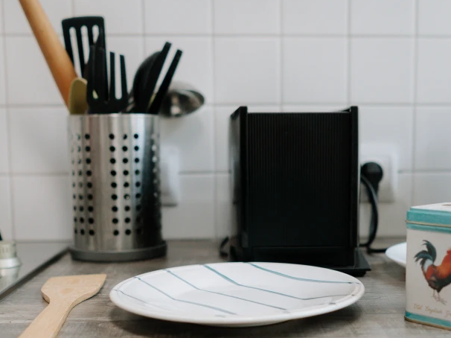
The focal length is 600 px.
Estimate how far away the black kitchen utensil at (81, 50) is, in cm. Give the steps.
Endpoints: (84, 16), (84, 78)
Real size: about 8.8 cm
Size in the image = 78 - 16 = 62 px
Distance = focal length * real size / size in the image = 600 * 8.8 / 62 = 85.2 cm
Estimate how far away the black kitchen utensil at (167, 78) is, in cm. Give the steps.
Endpoints: (182, 51), (151, 114)
Real size: about 9.9 cm
Size in the image = sqrt((182 - 151)^2 + (114 - 51)^2) = 70 px
Distance = focal length * real size / size in the image = 600 * 9.9 / 70 = 84.9 cm
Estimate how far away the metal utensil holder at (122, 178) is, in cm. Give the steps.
Endpoints: (114, 113), (118, 260)
Real size: about 20.7 cm
Size in the image = sqrt((118 - 114)^2 + (260 - 113)^2) = 147 px
Distance = focal length * real size / size in the image = 600 * 20.7 / 147 = 84.5 cm
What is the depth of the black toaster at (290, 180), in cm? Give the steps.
Endpoints: (352, 106), (352, 275)
Real size: about 20.7 cm
Size in the image = 275 - 106 = 169 px
Distance = focal length * real size / size in the image = 600 * 20.7 / 169 = 73.5 cm
